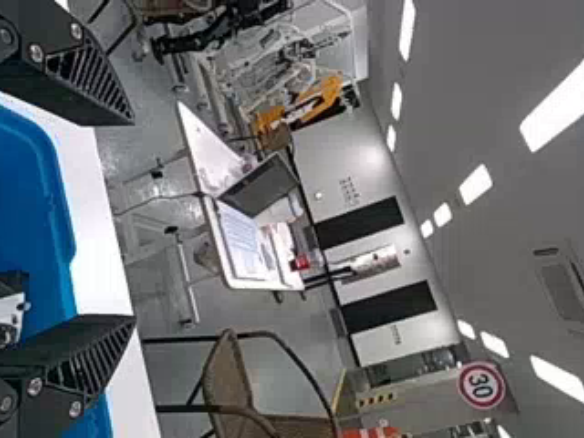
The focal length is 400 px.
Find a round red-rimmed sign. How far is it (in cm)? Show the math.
Position in the image: (480, 380)
Edges: (481, 362), (481, 409)
Size in the image = 409 - 362 = 47 px
Real size ≈ 48.2 cm
Depth = focal length × real size / size in the image = 400 × 48.2 / 47 = 410.2 cm
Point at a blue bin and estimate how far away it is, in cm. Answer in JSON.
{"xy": [4, 203], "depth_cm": 33.7}
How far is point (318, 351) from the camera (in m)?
6.232
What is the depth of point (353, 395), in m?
7.604
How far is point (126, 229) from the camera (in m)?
1.333
